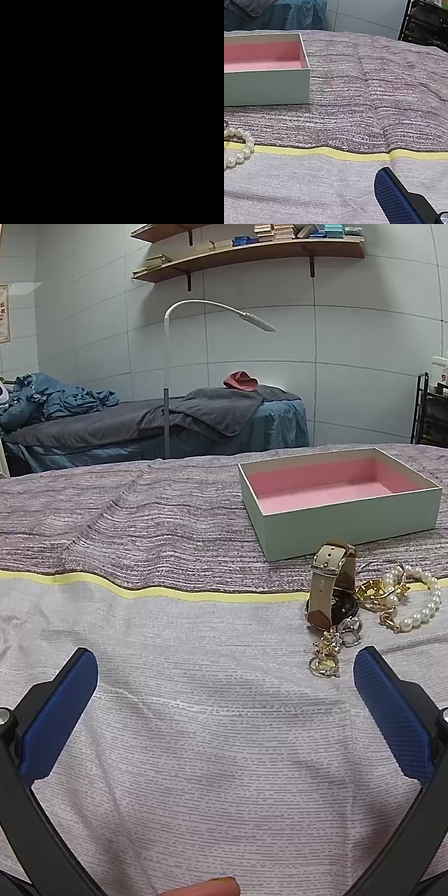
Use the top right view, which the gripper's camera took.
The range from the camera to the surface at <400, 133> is 25.8 cm.
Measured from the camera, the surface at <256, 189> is 17.8 cm away.
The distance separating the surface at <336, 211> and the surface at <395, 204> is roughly 9.1 cm.
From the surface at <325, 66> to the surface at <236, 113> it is 18.3 cm.
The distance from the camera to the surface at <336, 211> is 17.3 cm.
